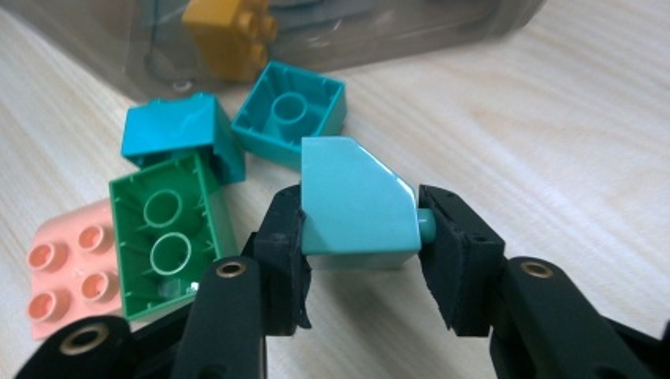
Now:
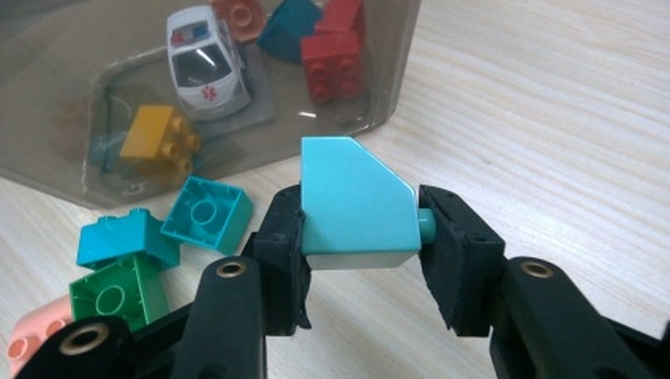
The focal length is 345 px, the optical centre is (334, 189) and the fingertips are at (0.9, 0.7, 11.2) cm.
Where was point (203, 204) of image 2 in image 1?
[288, 98]
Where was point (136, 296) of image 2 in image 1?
[197, 206]
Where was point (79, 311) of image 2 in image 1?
[122, 220]
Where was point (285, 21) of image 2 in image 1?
out of view
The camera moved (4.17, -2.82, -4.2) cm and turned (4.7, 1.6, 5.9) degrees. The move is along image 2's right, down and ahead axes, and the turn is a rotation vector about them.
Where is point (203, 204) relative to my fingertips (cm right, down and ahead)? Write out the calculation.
In image 1: (288, 98)
Lens distortion: small
Corrected for the turn = (288, 98) rotated by (-4.7, -1.6, -5.9) degrees = (271, 133)
Parallax in y = 133 - 204 = -71 px
Pixels from centre = 133 - 189 = -56 px
Depth = (focal length × move down - pixels from centre × move ahead) / parallax = (345 × (-2.82) - (-56) × (-4.2)) / (-71) = (-972.9 - 235.2) / (-71) = -1208.1 / (-71) = 17.0 cm
Right of the camera = (x - centre x) × depth / focal length = (203 - 334) × 17.0 / 345 = -6.5 cm
Down from the camera = (y - centre y) × depth / focal length = (204 - 189) × 17.0 / 345 = 0.7 cm
From the fingertips = (right, down, depth) - fingertips = (-6.5, 0.7, 17.0) - (0.9, 0.7, 11.2) = (-7.4, 0.0, 5.8) cm
Between the fingers? no
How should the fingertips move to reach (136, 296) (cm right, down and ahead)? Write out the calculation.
In image 1: (197, 206)
Lens distortion: small
Corrected for the turn = (197, 206) rotated by (-4.7, -1.6, -5.9) degrees = (188, 250)
Parallax in x = 188 - 136 = 52 px
Pixels from centre = 188 - 334 = -146 px
Depth = (focal length × move right - pixels from centre × move ahead) / parallax = (345 × 4.17 - (-146) × (-4.2)) / 52 = (1438.65 - 613.2) / 52 = 825.45 / 52 = 15.9 cm
Right of the camera = (x - centre x) × depth / focal length = (136 - 334) × 15.9 / 345 = -9.1 cm
Down from the camera = (y - centre y) × depth / focal length = (296 - 189) × 15.9 / 345 = 4.9 cm
From the fingertips = (right, down, depth) - fingertips = (-9.1, 4.9, 15.9) - (0.9, 0.7, 11.2) = (-10.0, 4.2, 4.7) cm
Between the fingers? no
